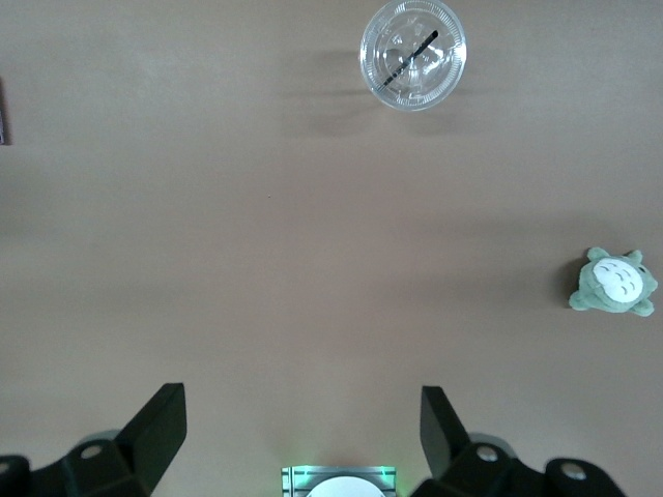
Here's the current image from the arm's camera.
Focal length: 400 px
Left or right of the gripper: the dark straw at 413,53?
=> right
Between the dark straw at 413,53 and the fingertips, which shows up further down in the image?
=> the fingertips
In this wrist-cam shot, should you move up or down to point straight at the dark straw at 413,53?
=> up
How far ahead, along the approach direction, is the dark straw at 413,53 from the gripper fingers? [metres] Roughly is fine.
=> 0.27 meters
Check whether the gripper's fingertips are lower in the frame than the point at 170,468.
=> no
